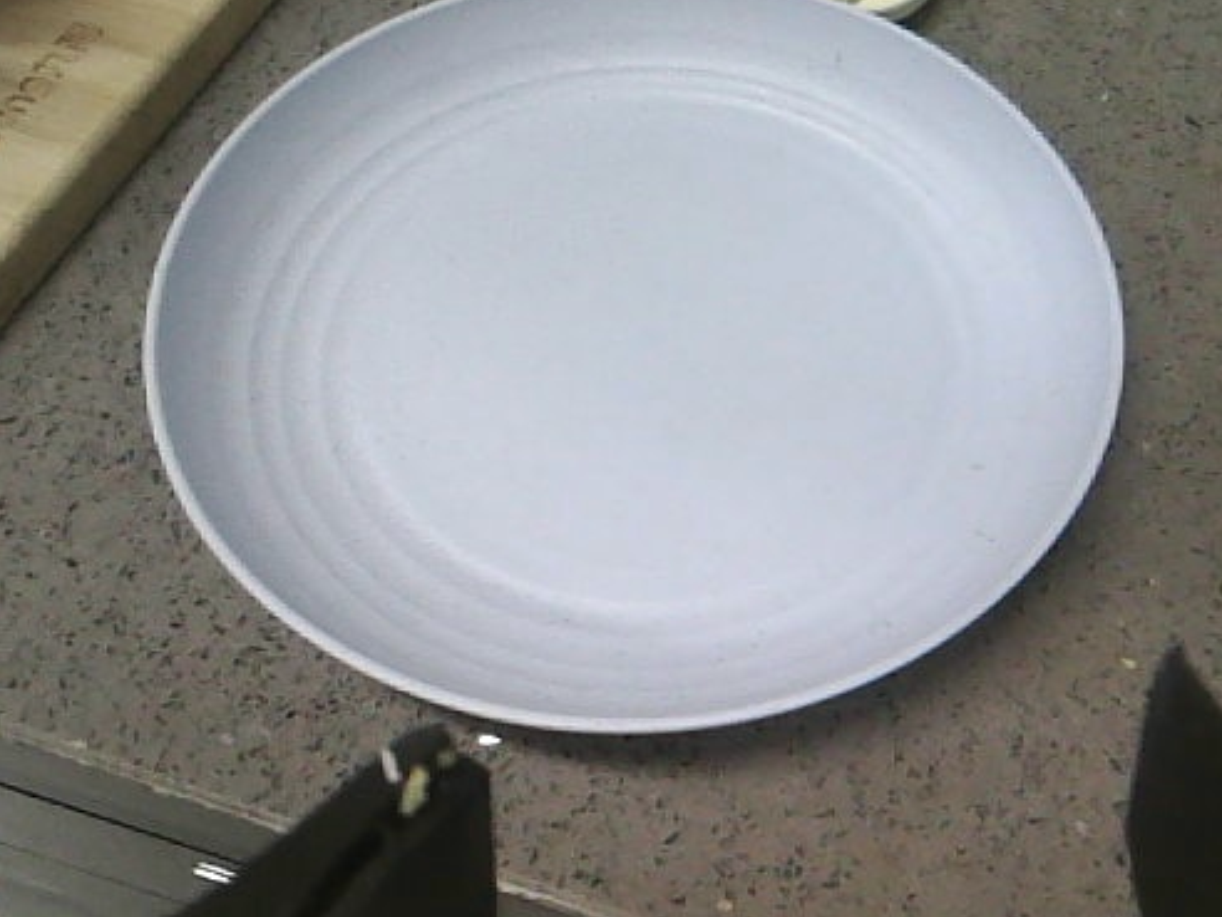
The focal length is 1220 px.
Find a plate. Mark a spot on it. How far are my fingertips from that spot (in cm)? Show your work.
Where the fingertips would meet: at (811, 806), depth ≈ 11.7 cm
Plate: at (634, 349), depth ≈ 31.8 cm
Ahead = object depth − fingertip depth = 31.8 − 11.7 = 20.1 cm
Right of the fingertips ≈ -4.1 cm
Down from the fingertips ≈ -6.4 cm
Distance = √(ahead² + right² + down²) = √(20.1² + (-4.1)² + (-6.4)²) = 21.5 cm
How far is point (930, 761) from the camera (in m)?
0.266
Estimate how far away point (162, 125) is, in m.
0.349
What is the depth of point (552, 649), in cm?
26.8
